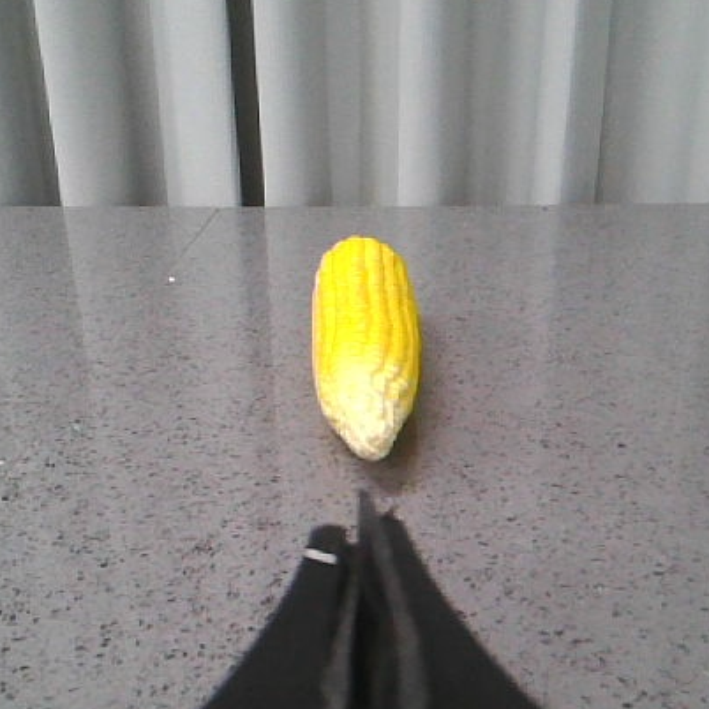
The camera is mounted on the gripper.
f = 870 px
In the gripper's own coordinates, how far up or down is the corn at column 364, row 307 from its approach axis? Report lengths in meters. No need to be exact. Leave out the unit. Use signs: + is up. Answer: -0.04
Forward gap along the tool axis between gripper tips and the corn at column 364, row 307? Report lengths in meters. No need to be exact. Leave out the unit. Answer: 0.25
